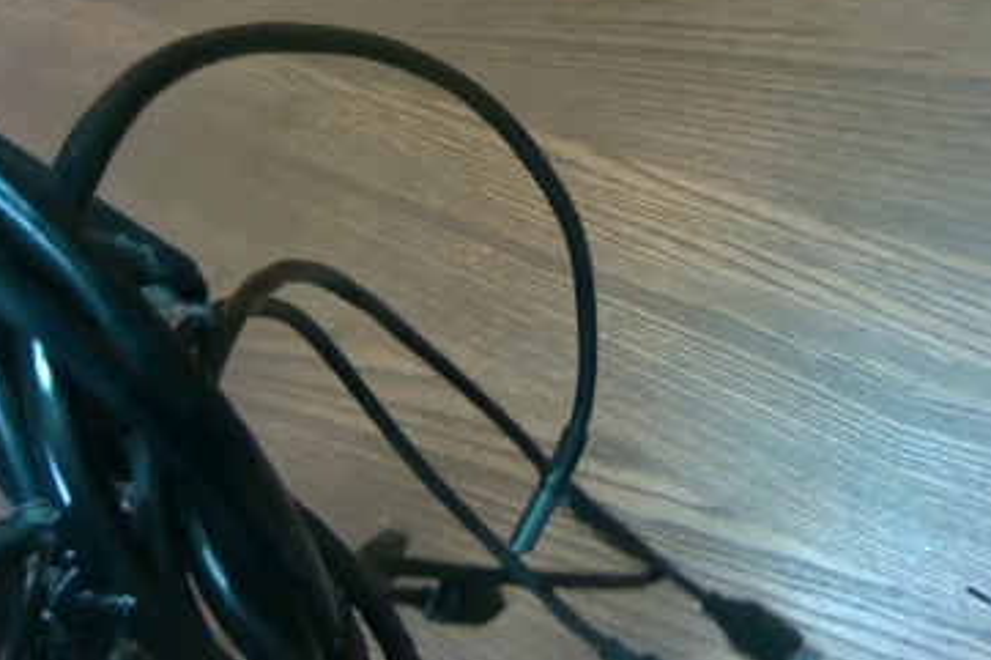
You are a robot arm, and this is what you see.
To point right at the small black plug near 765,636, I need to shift 78 millimetres right and 271 millimetres down.
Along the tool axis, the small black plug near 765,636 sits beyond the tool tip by 212 millimetres.
